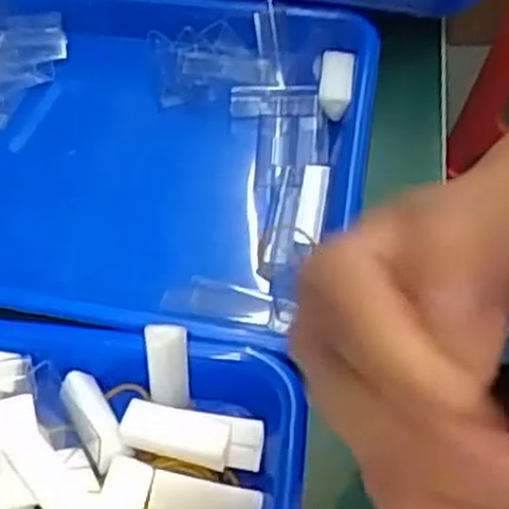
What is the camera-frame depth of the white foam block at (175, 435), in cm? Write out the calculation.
Edge pixels: (121, 419), (229, 446)
Actual size parallel to the image plane ≈ 4.8 cm
Apparent size = sqrt((229 - 121)^2 + (446 - 419)^2) = 111 px
Focal length ≈ 800 px
Distance from the camera = focal length * actual size / apparent size = 800 * 4.8 / 111 = 34.6 cm
